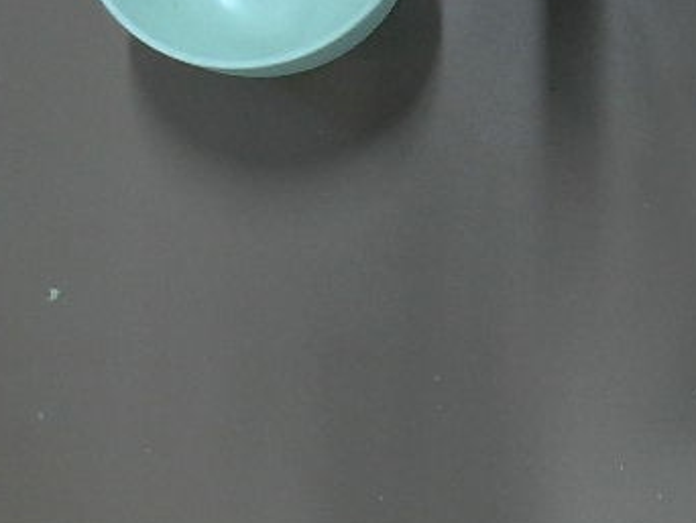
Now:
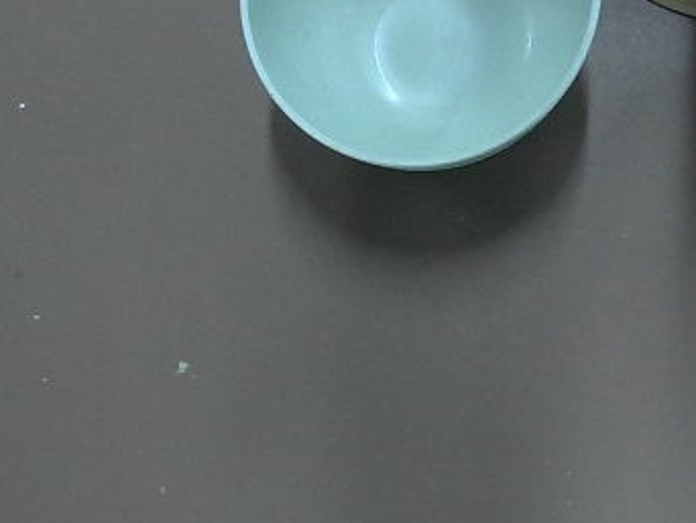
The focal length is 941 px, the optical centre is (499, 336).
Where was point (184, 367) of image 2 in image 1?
[55, 294]
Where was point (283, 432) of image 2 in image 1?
[156, 352]
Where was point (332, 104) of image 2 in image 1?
[180, 18]
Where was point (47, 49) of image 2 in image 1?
out of view
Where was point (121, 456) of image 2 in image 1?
out of view
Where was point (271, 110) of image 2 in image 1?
[131, 34]
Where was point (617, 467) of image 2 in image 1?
[485, 368]
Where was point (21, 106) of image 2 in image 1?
out of view
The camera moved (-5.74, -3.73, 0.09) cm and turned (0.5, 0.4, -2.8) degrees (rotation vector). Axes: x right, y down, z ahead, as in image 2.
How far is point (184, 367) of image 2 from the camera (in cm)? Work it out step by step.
In image 1: (55, 294)
Lens distortion: small
Without the rotation = (55, 294) rotated by (-0.5, -0.4, 2.8) degrees = (50, 280)
Parallax in x = 50 - 184 = -134 px
Pixels from centre = 50 - 499 = -449 px
Depth = (focal length * move right - pixels from centre * move ahead) / parallax = (941 * (-5.74) - (-449) * 0.09) / (-134) = (-5401.34 - (-40.41)) / (-134) = -5360.93 / (-134) = 40.0 cm
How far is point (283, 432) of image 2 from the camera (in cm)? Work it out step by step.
In image 1: (156, 352)
Lens distortion: small
Without the rotation = (156, 352) rotated by (-0.5, -0.4, 2.8) degrees = (148, 343)
Parallax in x = 148 - 283 = -135 px
Pixels from centre = 148 - 499 = -351 px
Depth = (focal length * move right - pixels from centre * move ahead) / parallax = (941 * (-5.74) - (-351) * 0.09) / (-135) = (-5401.34 - (-31.59)) / (-135) = -5369.75 / (-135) = 39.8 cm
